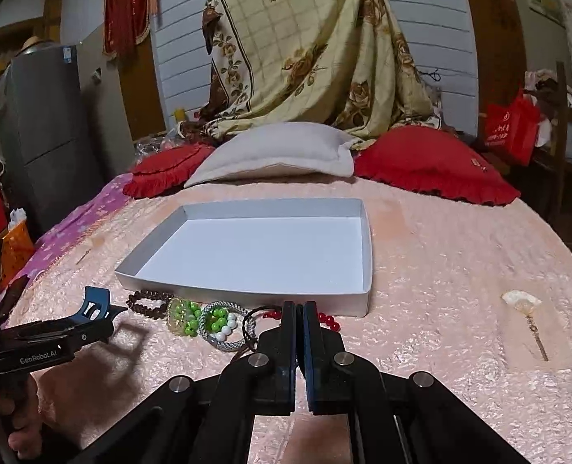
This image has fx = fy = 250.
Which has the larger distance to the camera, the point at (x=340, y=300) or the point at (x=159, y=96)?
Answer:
the point at (x=159, y=96)
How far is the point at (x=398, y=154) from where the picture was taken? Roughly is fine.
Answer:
510 millimetres
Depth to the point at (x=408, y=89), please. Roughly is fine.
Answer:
846 millimetres
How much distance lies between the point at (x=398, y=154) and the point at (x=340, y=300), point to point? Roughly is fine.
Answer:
423 millimetres
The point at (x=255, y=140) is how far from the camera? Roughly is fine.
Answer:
596 millimetres
